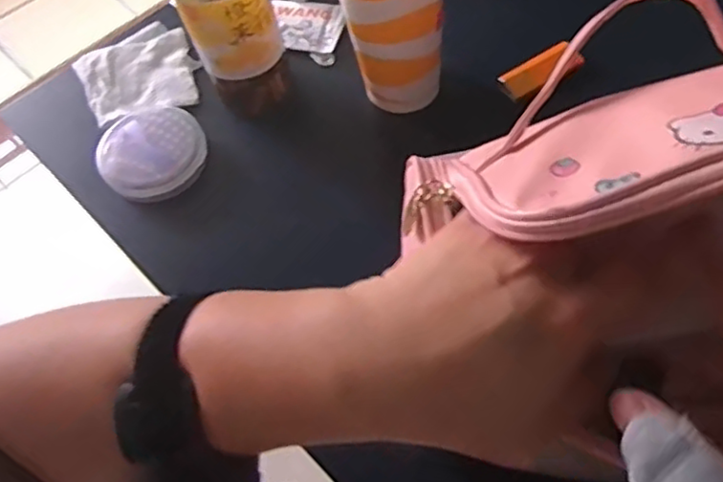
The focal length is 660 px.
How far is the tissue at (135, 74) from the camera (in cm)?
57.2
